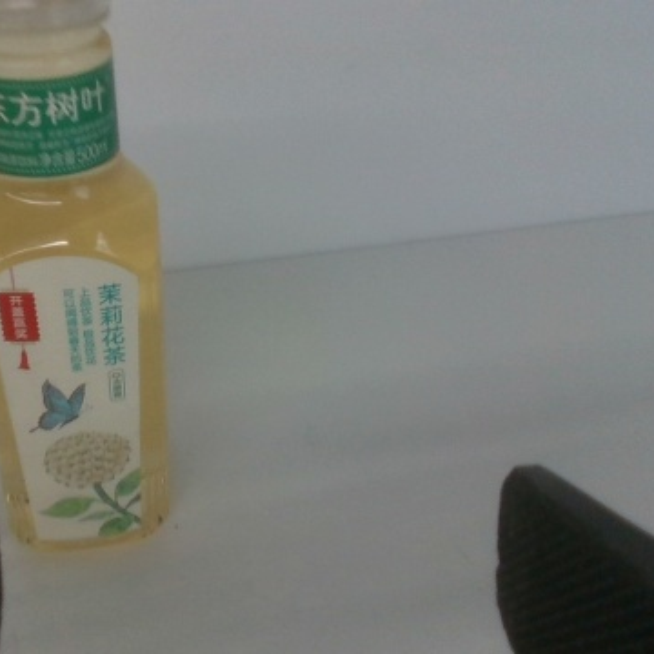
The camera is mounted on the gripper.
Input: Quick one: fingertip distance to the bottle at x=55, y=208? Answer in cm.
Output: Roughly 13 cm.
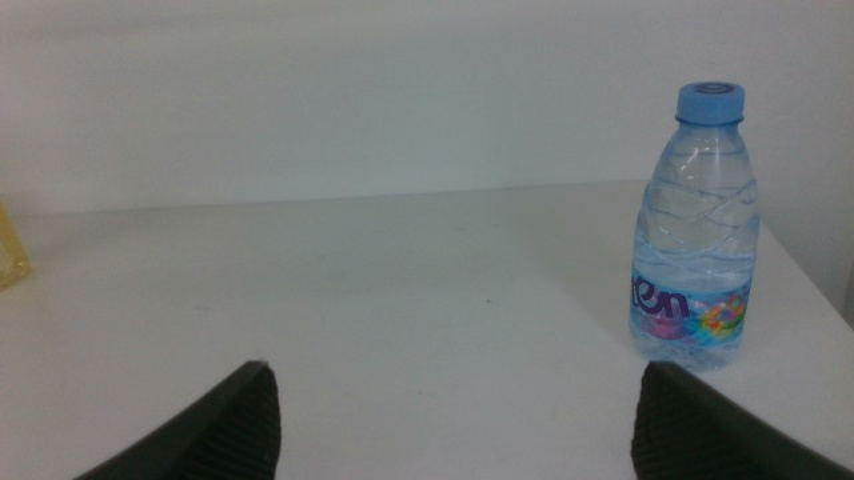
Input: Quick one: fingertip distance to the bottle at x=698, y=218? Answer in cm.
Output: Roughly 24 cm.
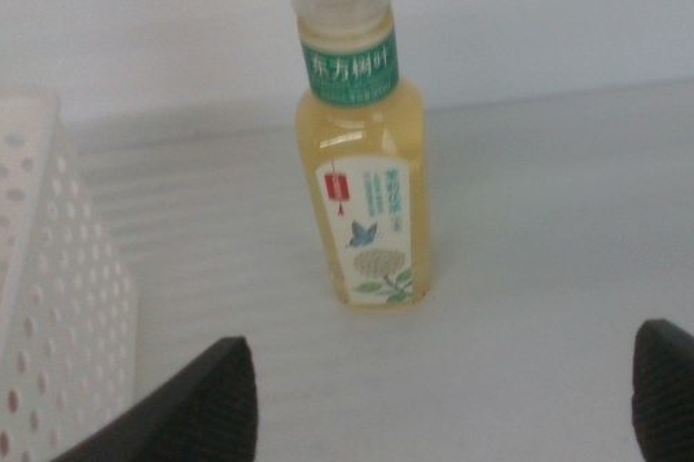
Input: Quick one: fingertip distance to the bottle? Answer in cm.
Output: Roughly 17 cm.
